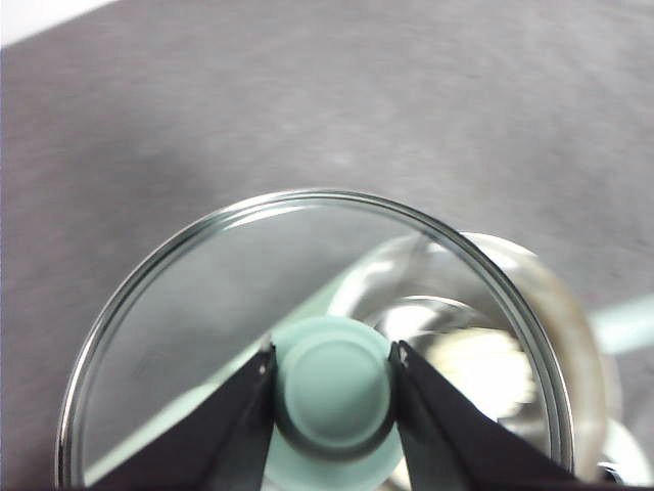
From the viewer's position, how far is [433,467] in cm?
8.6

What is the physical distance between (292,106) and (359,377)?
38.8 cm

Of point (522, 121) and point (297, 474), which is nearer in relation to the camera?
point (297, 474)

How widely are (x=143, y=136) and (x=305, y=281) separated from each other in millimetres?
198

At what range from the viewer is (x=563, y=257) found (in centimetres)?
44.0

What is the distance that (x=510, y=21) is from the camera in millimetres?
551

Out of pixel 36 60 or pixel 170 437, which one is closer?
pixel 170 437

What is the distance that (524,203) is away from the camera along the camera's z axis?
456mm

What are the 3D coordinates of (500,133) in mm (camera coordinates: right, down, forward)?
(172, -117, 483)

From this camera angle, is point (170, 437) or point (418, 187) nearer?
point (170, 437)

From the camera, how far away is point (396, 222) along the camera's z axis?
0.178 metres

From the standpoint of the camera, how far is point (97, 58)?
441mm

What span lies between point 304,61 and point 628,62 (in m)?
0.392

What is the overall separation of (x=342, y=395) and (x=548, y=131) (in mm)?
475

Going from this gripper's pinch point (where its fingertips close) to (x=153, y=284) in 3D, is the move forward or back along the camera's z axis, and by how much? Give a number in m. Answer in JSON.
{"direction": "forward", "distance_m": 0.041}

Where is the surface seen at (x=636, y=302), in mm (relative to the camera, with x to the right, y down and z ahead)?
(281, 52, 434)

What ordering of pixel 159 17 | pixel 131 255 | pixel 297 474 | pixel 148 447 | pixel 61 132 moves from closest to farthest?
pixel 148 447, pixel 297 474, pixel 131 255, pixel 61 132, pixel 159 17

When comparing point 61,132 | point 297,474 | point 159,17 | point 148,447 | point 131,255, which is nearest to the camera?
point 148,447

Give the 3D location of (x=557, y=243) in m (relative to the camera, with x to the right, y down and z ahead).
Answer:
(0.212, -0.002, 0.445)

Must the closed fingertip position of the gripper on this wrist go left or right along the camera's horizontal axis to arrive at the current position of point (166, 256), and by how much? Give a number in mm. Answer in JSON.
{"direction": "left", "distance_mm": 60}

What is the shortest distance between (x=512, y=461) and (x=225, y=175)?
1.244ft

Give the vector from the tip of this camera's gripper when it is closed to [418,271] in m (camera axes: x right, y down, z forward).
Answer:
(0.034, -0.019, 0.072)

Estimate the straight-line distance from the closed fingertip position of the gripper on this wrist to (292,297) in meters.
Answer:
0.260

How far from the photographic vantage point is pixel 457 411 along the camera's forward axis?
0.280ft

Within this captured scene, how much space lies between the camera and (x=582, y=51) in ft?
1.806

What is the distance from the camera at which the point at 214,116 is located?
437 mm

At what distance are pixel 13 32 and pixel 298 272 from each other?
35.5cm
